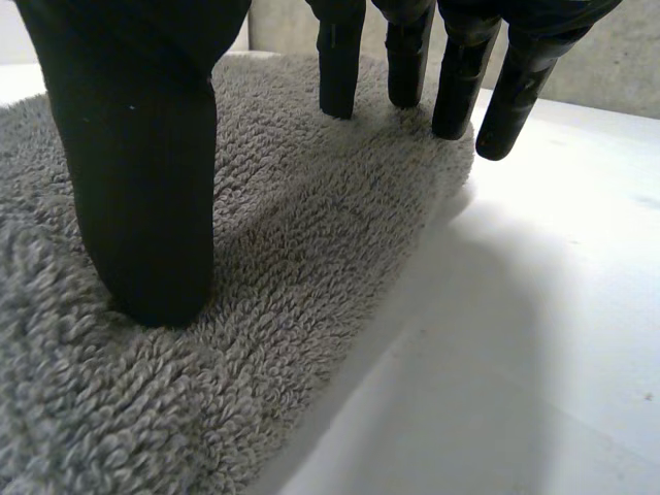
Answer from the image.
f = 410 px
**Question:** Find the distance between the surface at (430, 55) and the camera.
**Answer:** 63.7 centimetres

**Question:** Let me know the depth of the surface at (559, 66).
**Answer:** 53.5 centimetres

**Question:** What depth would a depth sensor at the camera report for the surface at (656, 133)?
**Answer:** 42.8 centimetres

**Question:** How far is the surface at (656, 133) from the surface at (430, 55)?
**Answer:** 33.3 centimetres

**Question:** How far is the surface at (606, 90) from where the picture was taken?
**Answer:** 51.2 centimetres

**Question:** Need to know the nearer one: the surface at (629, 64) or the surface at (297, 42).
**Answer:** The surface at (629, 64)

